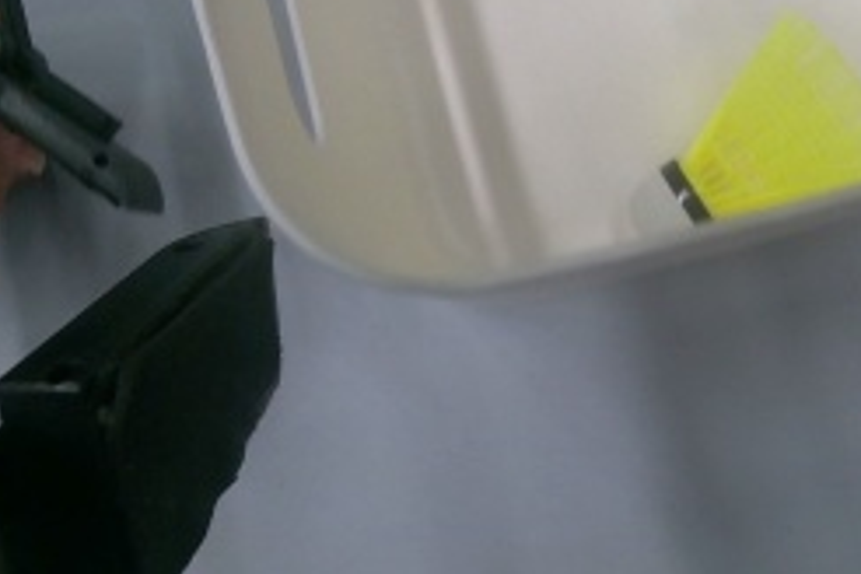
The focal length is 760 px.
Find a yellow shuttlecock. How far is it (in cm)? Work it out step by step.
Location: (796, 138)
Edges: (680, 202), (860, 81)
Apparent span = √((860 − 680)² + (202 − 81)²) = 217 px
Real span ≈ 8.0 cm
Depth = focal length × real span ÷ apparent span = 760 × 8.0 ÷ 217 = 28.0 cm
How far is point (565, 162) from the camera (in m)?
0.276
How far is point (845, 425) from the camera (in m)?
0.260
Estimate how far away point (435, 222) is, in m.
0.267
